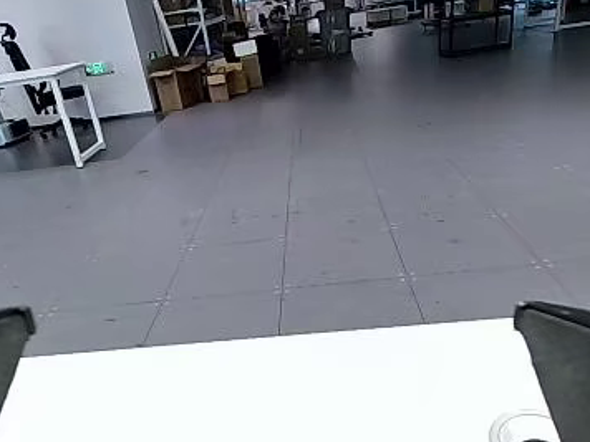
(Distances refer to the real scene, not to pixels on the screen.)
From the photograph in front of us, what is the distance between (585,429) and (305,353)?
1.314ft

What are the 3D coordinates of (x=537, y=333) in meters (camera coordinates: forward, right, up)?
(0.088, 0.044, -0.020)

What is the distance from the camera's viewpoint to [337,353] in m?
0.455

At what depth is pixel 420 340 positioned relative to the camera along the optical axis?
1.499 ft

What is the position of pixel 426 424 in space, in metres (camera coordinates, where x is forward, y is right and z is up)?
(0.357, 0.100, -0.153)

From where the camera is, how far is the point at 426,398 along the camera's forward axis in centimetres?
38.3

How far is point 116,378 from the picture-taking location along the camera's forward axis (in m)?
0.472

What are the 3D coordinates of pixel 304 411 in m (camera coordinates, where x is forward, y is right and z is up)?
(0.389, 0.007, -0.155)

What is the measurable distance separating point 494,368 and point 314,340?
0.554 feet

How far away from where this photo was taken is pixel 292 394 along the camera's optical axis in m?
0.411

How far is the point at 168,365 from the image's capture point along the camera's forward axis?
477mm

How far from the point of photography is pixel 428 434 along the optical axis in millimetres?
346

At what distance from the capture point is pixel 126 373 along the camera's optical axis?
1.561 ft

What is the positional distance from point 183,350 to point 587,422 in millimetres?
465

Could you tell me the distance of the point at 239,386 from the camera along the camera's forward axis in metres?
0.430
